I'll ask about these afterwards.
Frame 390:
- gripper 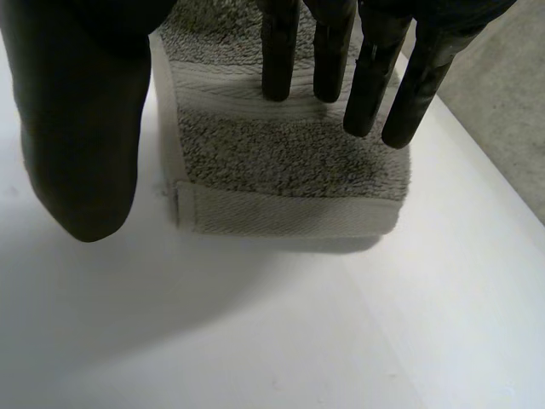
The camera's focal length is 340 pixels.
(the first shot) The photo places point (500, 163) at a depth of 0.57 metres.
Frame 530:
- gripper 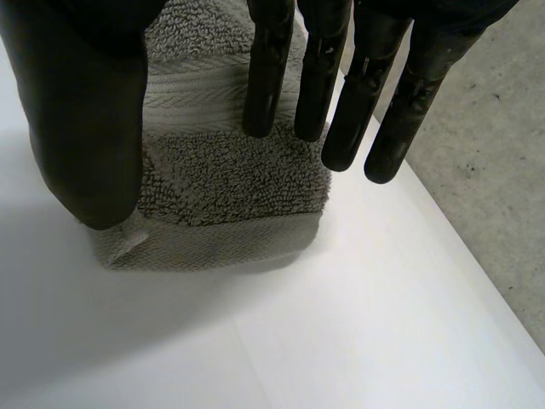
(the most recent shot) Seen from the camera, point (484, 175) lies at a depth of 0.53 metres.
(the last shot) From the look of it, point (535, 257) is 0.50 metres from the camera.
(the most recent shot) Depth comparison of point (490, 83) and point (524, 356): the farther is point (490, 83).
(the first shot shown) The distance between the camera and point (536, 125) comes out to 0.53 metres.
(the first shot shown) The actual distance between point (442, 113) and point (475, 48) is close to 0.13 metres.
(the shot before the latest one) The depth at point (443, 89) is 0.62 metres.
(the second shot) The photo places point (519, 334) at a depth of 0.47 metres.
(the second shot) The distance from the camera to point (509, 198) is 0.52 metres.
